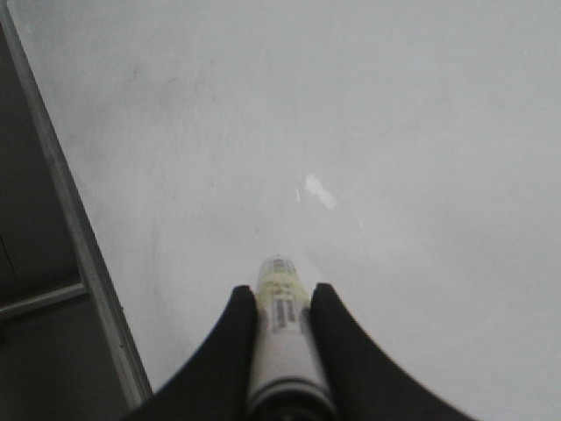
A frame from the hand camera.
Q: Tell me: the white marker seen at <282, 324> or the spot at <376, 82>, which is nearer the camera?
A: the white marker seen at <282, 324>
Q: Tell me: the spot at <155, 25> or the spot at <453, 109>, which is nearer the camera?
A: the spot at <453, 109>
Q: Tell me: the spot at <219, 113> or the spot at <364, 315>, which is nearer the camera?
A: the spot at <364, 315>
